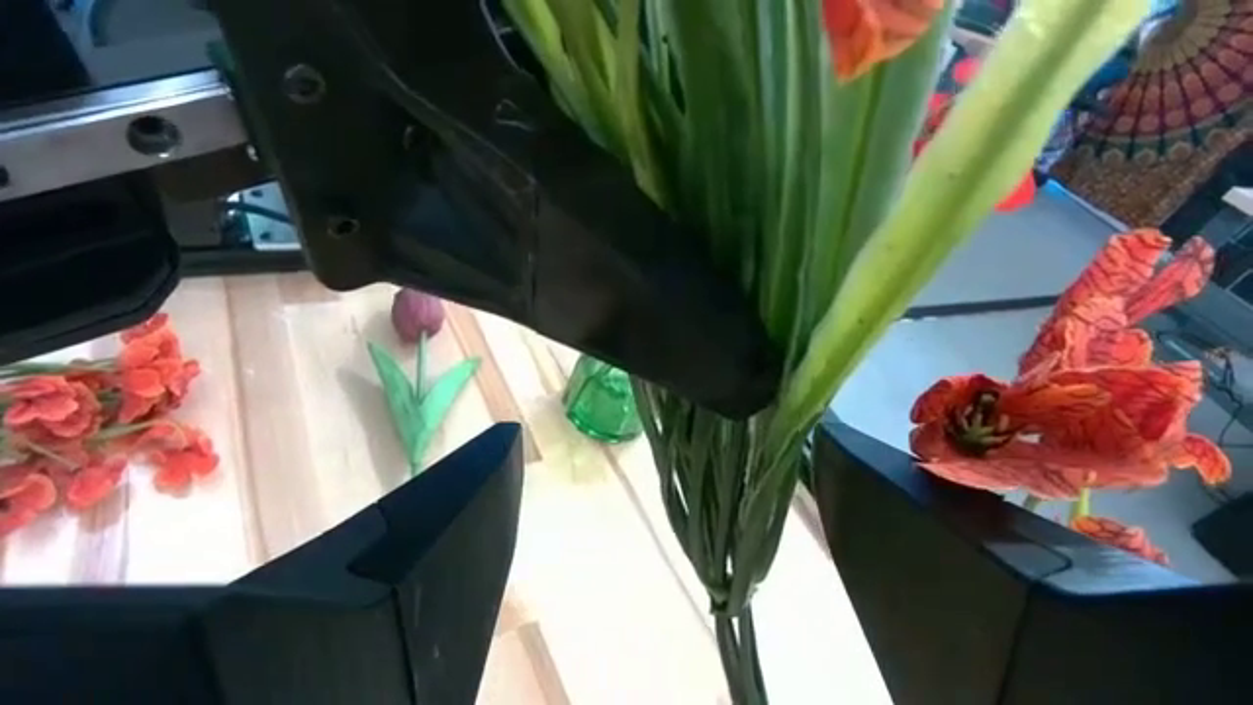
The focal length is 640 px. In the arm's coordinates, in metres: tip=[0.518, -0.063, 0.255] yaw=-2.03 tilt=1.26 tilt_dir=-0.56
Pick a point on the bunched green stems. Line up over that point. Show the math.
Bunched green stems: pixel (754, 294)
Where the gripper would land: below the image
Offset right in the image ≈ -0.004 m
Offset up in the image ≈ -0.006 m (measured in the arm's xy plane; from this camera angle, the point appears above the landing spot)
Image right, in the arm's axes = (cos(yaw), sin(yaw)) = (cos(-2.03), sin(-2.03)) = (-0.443, -0.896)
Image up, in the arm's axes = (-sin(yaw), cos(yaw)) = (0.896, -0.443)
Move = offset right × image right + offset up × image up = -0.004 × (-0.443, -0.896) + (-0.006) × (0.896, -0.443) = (-0.004, 0.006) m
New position = tip + move = (0.518, -0.063) + (-0.004, 0.006) = (0.514, -0.057) m
Length of the move = √((-0.004)² + 0.006²) = 0.007 m
Lined up to begin with (within 0.02 m)? 0.007 < 0.02, so yes
